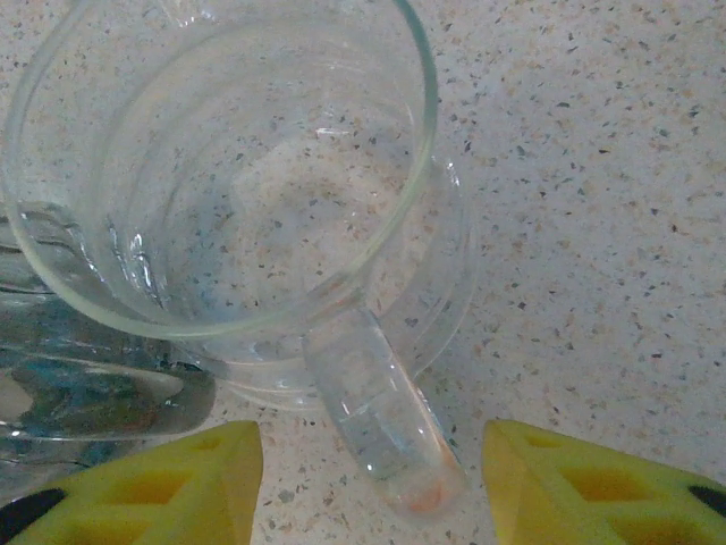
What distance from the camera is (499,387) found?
0.489 ft

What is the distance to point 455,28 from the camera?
0.18 meters

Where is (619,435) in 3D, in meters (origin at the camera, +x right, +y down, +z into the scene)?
(0.082, 0.051, 0.141)

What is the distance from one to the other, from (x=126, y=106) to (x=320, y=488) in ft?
0.58

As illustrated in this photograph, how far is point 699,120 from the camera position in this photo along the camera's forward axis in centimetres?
16.2

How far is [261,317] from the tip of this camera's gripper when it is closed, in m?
0.08

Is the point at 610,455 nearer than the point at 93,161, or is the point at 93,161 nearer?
the point at 610,455

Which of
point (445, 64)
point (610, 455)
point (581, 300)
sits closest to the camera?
point (610, 455)

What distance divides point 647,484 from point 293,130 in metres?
0.16

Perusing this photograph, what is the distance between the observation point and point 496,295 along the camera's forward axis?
0.16 meters

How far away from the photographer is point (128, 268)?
169mm

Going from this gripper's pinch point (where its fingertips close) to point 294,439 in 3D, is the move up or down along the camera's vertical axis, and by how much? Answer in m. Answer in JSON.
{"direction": "down", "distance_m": 0.022}

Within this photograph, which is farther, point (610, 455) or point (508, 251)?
point (508, 251)

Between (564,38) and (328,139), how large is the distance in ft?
0.34

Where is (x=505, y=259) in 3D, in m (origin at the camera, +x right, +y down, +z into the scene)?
(0.050, -0.006, 0.159)

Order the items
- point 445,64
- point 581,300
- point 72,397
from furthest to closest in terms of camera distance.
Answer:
point 445,64
point 581,300
point 72,397

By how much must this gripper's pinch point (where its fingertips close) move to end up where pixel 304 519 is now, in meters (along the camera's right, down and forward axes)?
(-0.021, 0.046, 0.053)

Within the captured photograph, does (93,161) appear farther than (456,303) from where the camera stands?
Yes

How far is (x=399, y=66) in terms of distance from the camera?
7.09 inches

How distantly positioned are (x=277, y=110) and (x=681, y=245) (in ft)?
0.53

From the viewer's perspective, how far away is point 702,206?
0.15 meters

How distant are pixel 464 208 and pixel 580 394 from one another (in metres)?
0.07

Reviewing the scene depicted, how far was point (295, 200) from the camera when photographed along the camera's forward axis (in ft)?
0.57

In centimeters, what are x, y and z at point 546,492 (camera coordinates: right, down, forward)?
(2.6, 3.0, 6.2)

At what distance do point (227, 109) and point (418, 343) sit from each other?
126 millimetres

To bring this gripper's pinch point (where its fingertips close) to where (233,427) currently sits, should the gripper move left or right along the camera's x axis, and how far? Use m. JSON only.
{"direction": "left", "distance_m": 0.027}

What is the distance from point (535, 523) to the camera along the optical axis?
2.60 inches
